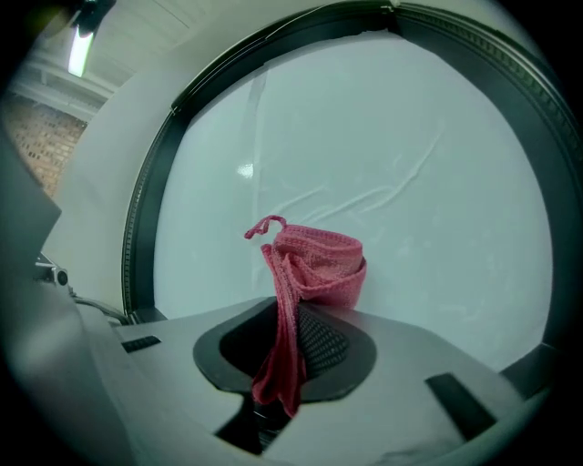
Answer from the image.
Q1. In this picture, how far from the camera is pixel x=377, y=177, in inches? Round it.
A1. 4 in

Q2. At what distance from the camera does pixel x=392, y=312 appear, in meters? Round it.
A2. 0.09 m

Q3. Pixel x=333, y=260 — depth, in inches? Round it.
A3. 4 in

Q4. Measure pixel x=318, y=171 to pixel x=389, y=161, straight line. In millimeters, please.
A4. 72 mm

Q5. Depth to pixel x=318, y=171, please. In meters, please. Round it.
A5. 0.14 m

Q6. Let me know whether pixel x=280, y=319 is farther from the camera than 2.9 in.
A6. yes

